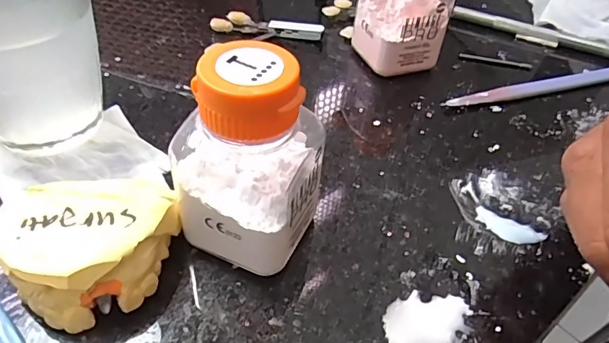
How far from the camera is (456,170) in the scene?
0.213m

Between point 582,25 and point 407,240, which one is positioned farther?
point 582,25

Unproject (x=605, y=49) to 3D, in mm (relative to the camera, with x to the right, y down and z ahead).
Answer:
(191, -77, 296)

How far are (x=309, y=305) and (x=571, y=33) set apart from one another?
26.2cm

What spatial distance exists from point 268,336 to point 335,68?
0.165 m

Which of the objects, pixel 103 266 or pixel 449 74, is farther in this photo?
pixel 449 74

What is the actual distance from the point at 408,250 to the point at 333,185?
0.141ft

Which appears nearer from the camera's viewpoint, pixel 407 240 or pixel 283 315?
pixel 283 315

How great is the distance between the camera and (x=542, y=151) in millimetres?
226

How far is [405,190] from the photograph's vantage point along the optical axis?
0.659 ft

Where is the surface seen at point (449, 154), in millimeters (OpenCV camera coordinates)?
(68, -8, 220)

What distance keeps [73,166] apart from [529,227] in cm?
19.0

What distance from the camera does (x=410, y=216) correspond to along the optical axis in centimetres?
19.1

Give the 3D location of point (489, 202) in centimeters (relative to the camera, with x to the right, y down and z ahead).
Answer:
(7.9, 1.3, 19.9)

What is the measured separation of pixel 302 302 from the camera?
160 mm

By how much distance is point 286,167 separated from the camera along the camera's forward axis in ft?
0.534

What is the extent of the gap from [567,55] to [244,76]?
10.14 inches

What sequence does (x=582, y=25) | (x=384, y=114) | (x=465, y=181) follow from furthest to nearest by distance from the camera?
(x=582, y=25) > (x=384, y=114) > (x=465, y=181)

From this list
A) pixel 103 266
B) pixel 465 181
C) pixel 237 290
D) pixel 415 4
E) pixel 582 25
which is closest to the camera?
pixel 103 266

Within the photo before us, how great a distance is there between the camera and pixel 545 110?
0.830 ft

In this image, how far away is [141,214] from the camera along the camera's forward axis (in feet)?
0.503

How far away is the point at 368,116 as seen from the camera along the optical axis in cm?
23.6
